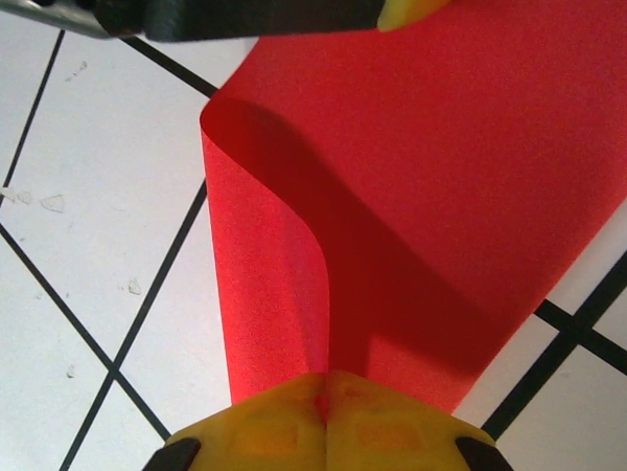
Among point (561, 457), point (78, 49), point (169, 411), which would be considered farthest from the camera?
point (78, 49)

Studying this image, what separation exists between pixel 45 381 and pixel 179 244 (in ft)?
0.30

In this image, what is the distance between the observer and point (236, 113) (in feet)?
0.38

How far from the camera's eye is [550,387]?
8.3 centimetres

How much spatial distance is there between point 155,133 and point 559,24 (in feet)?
0.38

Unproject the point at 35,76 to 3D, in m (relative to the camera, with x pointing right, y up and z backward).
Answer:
(-0.116, 0.066, -0.172)

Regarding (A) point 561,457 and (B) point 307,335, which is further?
(B) point 307,335

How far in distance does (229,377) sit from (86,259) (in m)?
0.08

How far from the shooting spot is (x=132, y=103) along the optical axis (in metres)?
0.14

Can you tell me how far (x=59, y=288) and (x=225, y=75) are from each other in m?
0.11

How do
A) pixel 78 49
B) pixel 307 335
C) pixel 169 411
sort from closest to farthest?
pixel 307 335 → pixel 169 411 → pixel 78 49

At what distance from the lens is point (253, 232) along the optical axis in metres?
0.11

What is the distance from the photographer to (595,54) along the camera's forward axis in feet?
0.26

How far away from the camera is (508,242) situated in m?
0.09

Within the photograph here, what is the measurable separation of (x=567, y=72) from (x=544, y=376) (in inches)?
2.41

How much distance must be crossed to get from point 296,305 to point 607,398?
69mm

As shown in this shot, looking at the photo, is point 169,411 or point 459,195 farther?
point 169,411

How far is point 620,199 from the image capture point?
0.08m

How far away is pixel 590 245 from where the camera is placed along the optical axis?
0.08m

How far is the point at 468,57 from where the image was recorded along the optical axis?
89 mm

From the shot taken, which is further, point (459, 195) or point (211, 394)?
point (211, 394)

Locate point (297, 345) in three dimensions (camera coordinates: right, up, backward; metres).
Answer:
(-0.004, -0.029, -0.106)

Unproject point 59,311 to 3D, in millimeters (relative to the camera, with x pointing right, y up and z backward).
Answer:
(-100, -30, -160)
